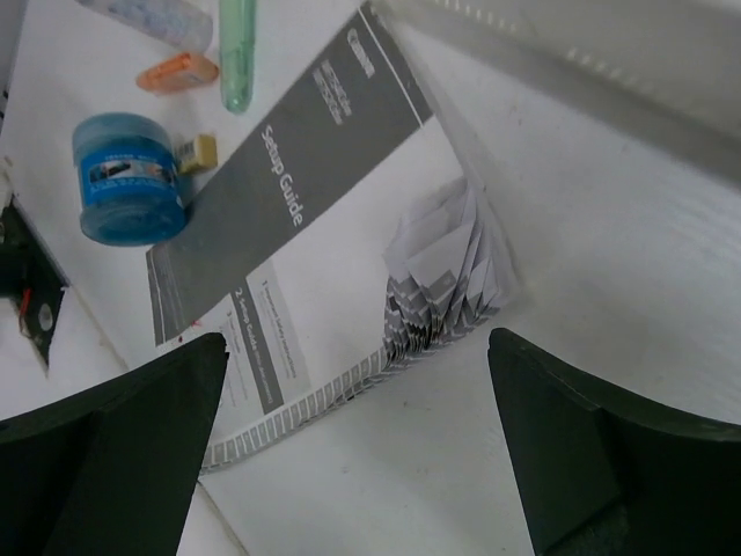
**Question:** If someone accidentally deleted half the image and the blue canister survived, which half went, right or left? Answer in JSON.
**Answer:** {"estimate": "right"}

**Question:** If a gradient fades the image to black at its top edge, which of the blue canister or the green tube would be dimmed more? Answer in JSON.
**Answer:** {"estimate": "the green tube"}

